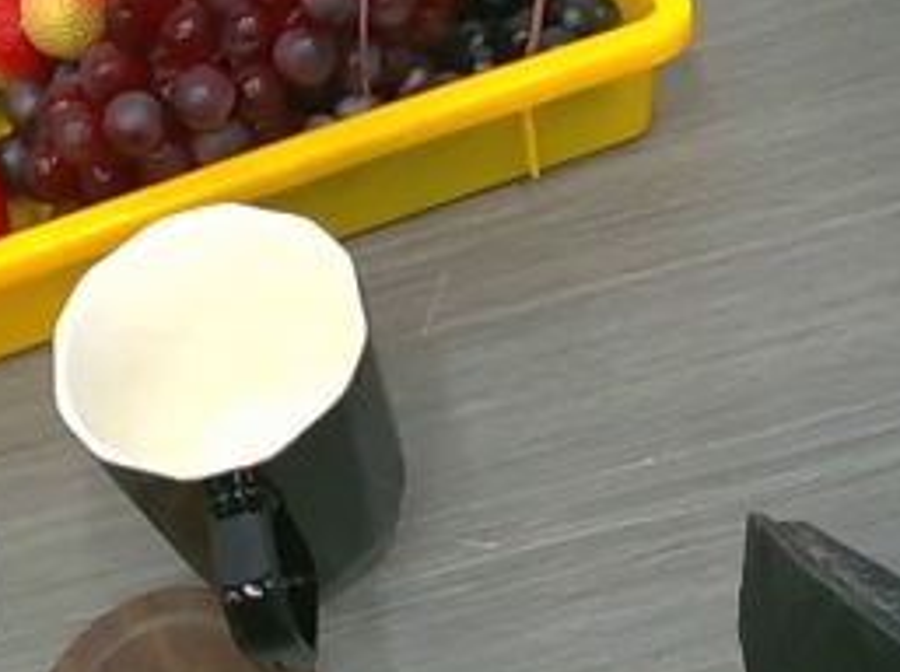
Which side of the image, left or right, is farther from the black mug?
[1] left
[2] right
Answer: 2
Where would the black mug land, bottom or top, once the image is given a quarter-turn clockwise?
[1] top
[2] bottom
Answer: 1
